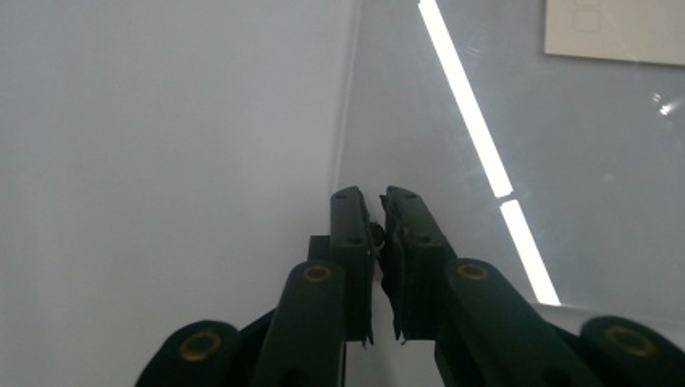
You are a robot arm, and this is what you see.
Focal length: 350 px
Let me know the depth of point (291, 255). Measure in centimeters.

12.2 cm

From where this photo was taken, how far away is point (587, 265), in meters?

0.116 m

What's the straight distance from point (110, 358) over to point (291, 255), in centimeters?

7.0 cm

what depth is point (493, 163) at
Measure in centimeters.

12.4 cm

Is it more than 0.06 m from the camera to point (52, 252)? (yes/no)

yes

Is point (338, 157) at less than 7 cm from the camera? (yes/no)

no

